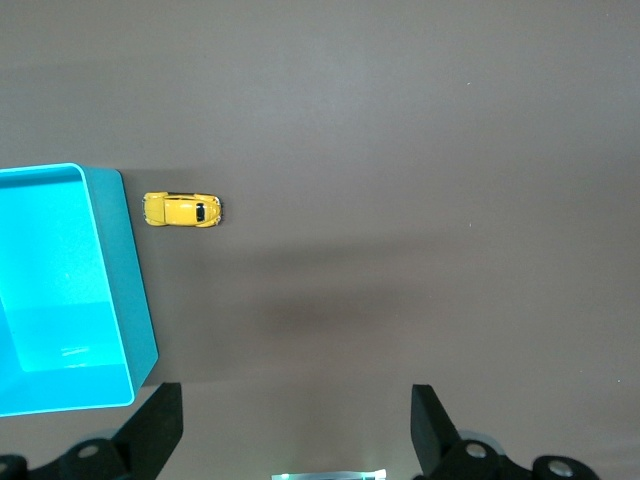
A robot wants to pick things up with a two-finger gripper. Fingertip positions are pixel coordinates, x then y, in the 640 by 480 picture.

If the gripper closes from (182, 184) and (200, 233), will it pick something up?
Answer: Yes

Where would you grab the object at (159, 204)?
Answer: [[182, 185], [184, 229]]

